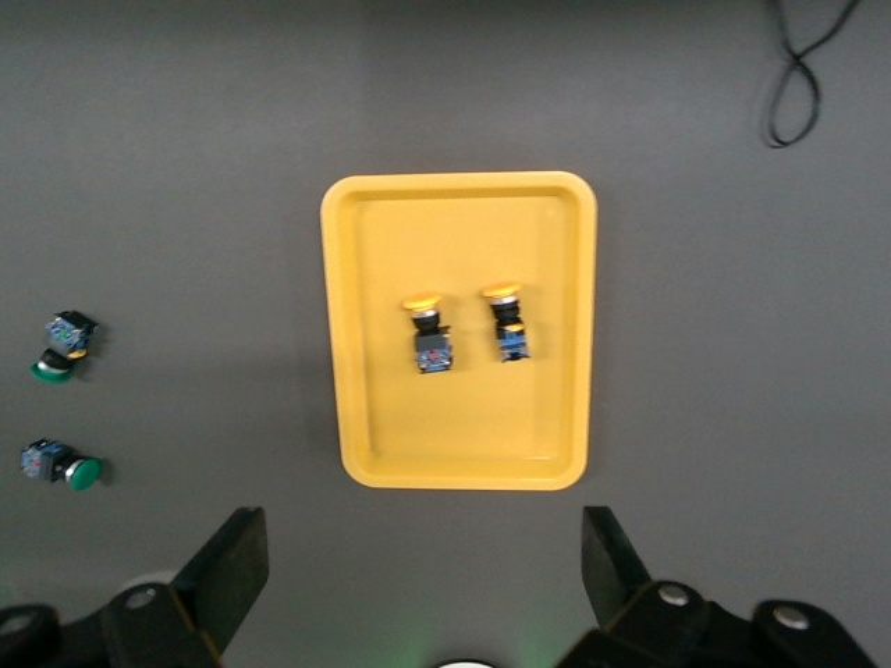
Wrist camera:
Prompt: Give me the width of the yellow tray, please. [mm]
Response: 266 millimeters

Prompt: Tell me how far into the scene the yellow tray sits, measured from the camera. [mm]
Response: 601 millimeters

